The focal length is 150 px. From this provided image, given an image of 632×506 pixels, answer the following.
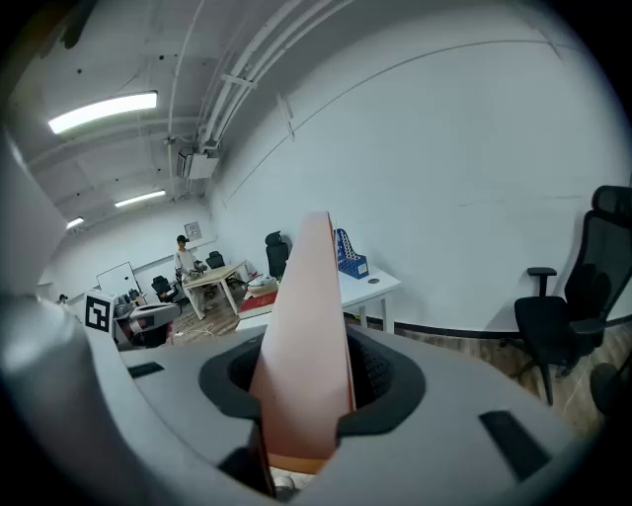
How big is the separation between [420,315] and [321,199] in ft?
4.68

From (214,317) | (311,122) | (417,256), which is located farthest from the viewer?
(214,317)

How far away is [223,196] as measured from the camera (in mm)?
2974

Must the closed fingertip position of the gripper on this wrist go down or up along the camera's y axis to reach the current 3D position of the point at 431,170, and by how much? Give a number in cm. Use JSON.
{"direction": "up", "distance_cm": 58.0}

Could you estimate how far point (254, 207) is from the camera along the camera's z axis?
88.50 inches

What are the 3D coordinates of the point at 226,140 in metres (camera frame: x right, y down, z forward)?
(-1.679, -2.074, 2.180)

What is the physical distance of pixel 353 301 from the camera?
71.5cm

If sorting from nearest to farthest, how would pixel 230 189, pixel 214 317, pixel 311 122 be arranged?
1. pixel 311 122
2. pixel 214 317
3. pixel 230 189

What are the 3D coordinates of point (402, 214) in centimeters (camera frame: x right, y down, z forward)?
(63.2, -26.7, 99.4)

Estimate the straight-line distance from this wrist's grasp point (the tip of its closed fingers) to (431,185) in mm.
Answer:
1141

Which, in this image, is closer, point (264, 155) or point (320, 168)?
point (320, 168)

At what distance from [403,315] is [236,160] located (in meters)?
3.27

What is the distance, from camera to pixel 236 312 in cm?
229.2

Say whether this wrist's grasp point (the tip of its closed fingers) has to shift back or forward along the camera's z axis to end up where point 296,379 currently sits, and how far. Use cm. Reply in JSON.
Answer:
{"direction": "back", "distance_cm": 4.7}

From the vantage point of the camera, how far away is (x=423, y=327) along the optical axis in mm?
1107

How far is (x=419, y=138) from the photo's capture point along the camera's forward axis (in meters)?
0.73

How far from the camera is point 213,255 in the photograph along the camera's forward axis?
147.31 inches

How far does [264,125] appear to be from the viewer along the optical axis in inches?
60.18

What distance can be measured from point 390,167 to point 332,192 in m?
0.54

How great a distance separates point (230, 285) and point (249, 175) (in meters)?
3.24

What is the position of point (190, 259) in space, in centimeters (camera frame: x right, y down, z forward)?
(-256.3, 16.3, 251.4)

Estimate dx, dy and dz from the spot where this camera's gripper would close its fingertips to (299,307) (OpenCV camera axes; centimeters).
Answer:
(-0.4, -1.4, -0.8)

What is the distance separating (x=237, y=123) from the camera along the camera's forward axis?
1818mm

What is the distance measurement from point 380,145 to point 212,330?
312.9cm

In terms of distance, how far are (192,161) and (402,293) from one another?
361.8 cm

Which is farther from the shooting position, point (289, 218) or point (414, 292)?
point (289, 218)

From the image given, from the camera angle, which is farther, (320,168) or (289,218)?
(289,218)
